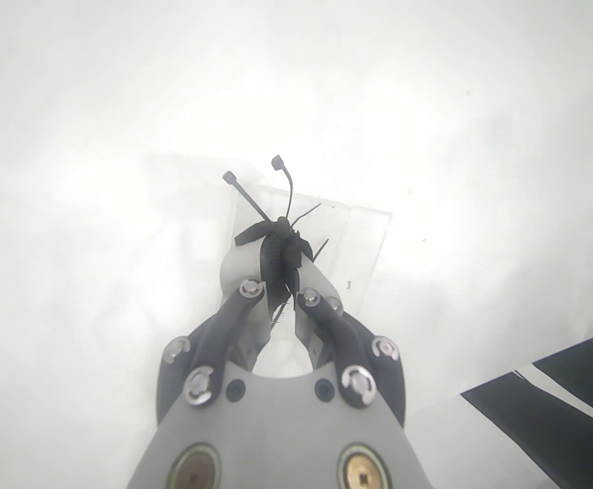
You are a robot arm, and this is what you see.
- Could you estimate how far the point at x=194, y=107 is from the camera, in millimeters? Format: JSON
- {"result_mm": 125}
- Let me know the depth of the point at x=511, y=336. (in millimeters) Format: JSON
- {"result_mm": 248}
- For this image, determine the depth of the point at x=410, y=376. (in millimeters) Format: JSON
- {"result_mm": 233}
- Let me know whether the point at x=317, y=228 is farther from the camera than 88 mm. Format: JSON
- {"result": true}
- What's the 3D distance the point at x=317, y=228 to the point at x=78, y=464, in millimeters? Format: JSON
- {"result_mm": 284}
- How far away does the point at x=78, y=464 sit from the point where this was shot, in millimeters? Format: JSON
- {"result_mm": 176}
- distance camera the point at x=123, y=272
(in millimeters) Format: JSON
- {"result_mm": 143}
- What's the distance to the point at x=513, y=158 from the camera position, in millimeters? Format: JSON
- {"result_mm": 177}
